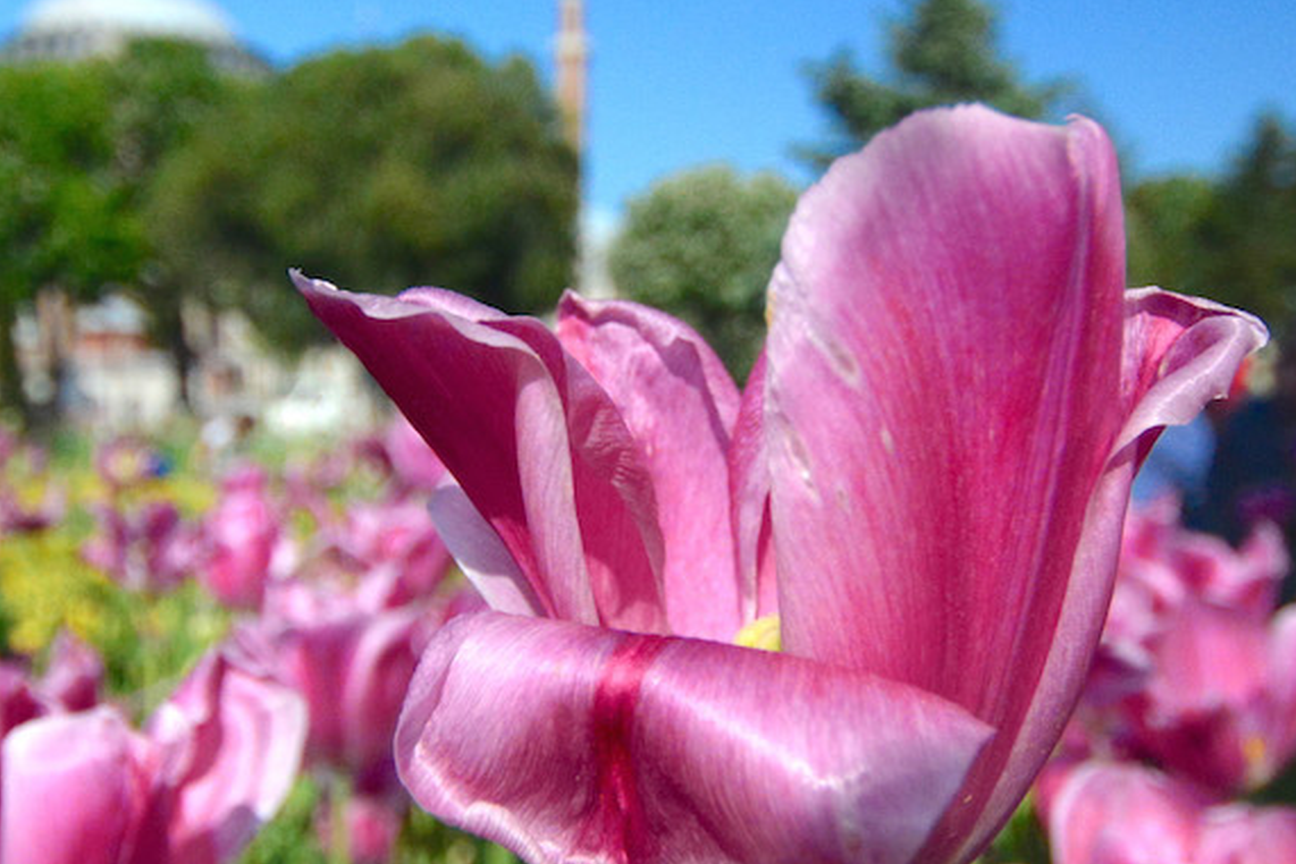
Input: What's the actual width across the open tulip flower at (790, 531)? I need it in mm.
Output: 82
